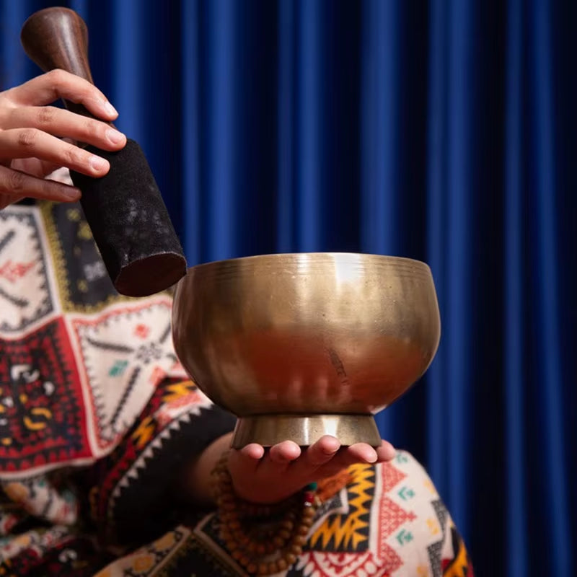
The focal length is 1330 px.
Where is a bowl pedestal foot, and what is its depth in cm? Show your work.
Pixel: (305, 430)
Endpoints: (234, 430), (377, 428)
Apparent size = √((377 - 234)² + (430 - 428)²) = 143 px
True size ≈ 9.5 cm
Distance from the camera = focal length · true size / apparent size = 1330 · 9.5 / 143 = 88.4 cm
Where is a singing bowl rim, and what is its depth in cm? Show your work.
Pixel: (306, 255)
Endpoints: (187, 268), (423, 262)
Apparent size = √((423 - 187)² + (268 - 262)²) = 236 px
True size ≈ 15.1 cm
Distance from the camera = focal length · true size / apparent size = 1330 · 15.1 / 236 = 85.1 cm
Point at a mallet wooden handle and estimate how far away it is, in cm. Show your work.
Pixel: (58, 44)
Endpoints: (40, 11), (92, 116)
Apparent size = √((92 - 40)² + (116 - 11)²) = 117 px
True size ≈ 8.4 cm
Distance from the camera = focal length · true size / apparent size = 1330 · 8.4 / 117 = 95.5 cm
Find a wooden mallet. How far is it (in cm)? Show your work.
Pixel: (125, 182)
Endpoints: (45, 9), (159, 291)
Apparent size = √((159 - 45)² + (291 - 9)²) = 304 px
True size ≈ 19.5 cm
Distance from the camera = focal length · true size / apparent size = 1330 · 19.5 / 304 = 85.3 cm
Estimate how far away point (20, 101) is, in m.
0.988
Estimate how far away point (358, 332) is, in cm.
84.9
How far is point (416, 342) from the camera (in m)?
0.883
